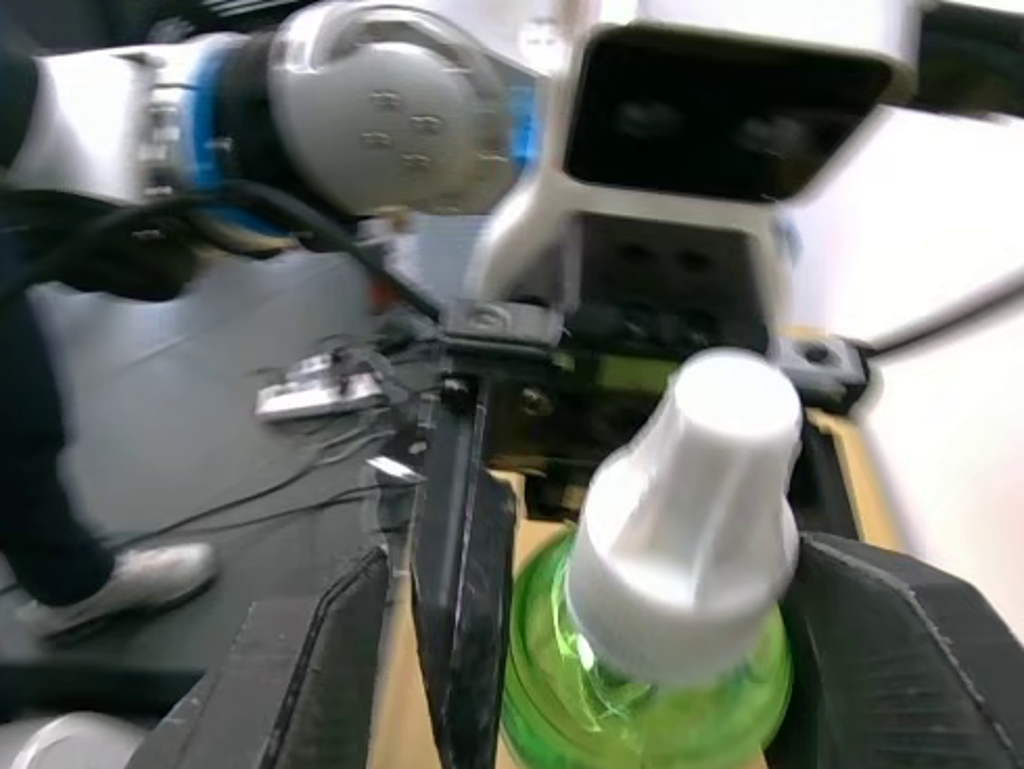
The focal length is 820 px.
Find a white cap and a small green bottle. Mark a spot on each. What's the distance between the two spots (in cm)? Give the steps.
White cap: at (684, 556), depth ~ 9.2 cm
Small green bottle: at (646, 669), depth ~ 10.2 cm
Difference across the image ~ 1.5 cm
Depth difference = 10.2 - 9.2 = 1.0 cm
Straight-line distance = sqrt(difference across the image**2 + depth difference**2) = sqrt(1.5**2 + 1.0**2) = 1.8 cm
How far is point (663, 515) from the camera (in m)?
0.091
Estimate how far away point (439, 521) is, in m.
0.133
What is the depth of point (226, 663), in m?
0.074
